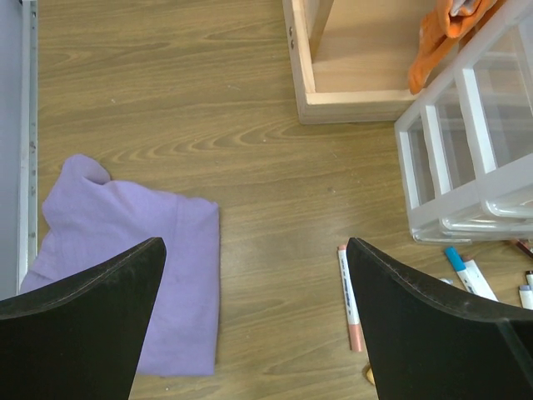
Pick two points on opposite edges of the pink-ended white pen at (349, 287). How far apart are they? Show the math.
True span: about 12.1 cm
Edge pixels: (343, 245), (358, 351)
Span in pixels = sqrt((358 - 343)^2 + (351 - 245)^2) = 107 px
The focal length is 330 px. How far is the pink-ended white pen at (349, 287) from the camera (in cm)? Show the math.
Distance from the camera = focal length * true span / span in pixels = 330 * 12.1 / 107 = 37.3 cm
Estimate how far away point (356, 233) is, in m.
0.41
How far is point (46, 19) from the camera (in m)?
0.46
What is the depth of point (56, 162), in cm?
40.7
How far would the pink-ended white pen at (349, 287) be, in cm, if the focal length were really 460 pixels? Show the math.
Distance from the camera = focal length * true span / span in pixels = 460 * 12.1 / 107 = 52.0 cm
